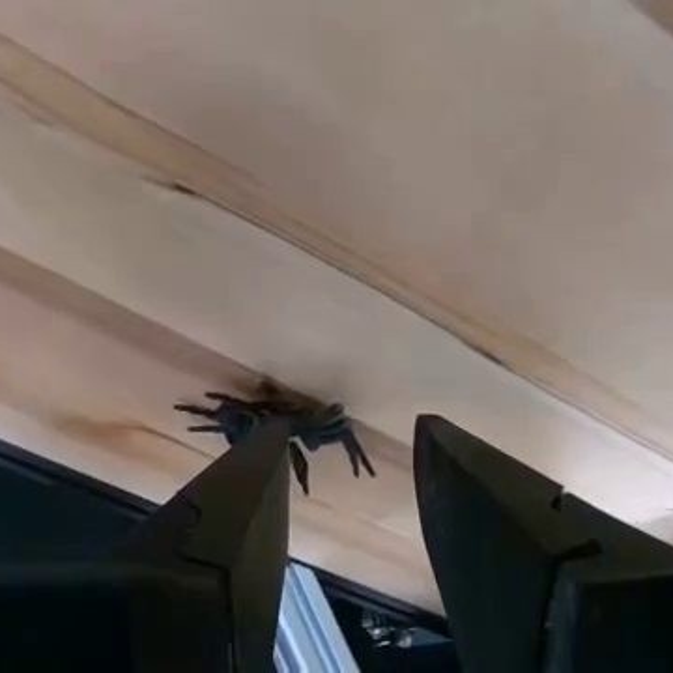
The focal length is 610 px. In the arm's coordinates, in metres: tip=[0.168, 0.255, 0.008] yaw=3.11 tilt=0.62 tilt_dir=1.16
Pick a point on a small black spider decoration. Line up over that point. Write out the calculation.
Small black spider decoration: at (322, 429)
Going straight down, the gripper lands at: (375, 383)
Gap right in the picture ≈ -0.008 m
Gap up in the picture ≈ -0.018 m
Picture right, in the arm's axes = (cos(yaw), sin(yaw)) = (cos(3.11), sin(3.11)) = (-1.000, 0.032)
Picture up, in the arm's axes = (-sin(yaw), cos(yaw)) = (-0.032, -1.000)
Move = gap right * picture right + gap up * picture up = -0.008 * (-1.000, 0.032) + (-0.018) * (-0.032, -1.000) = (0.009, 0.018) m
Goal = tip + move = (0.168, 0.255) + (0.009, 0.018) = (0.177, 0.273) m
Length of the move = sqrt(0.009^2 + 0.018^2) = 0.02012 m
Lined up to begin with (within 0.02 m)? 0.02012 >= 0.02, so no
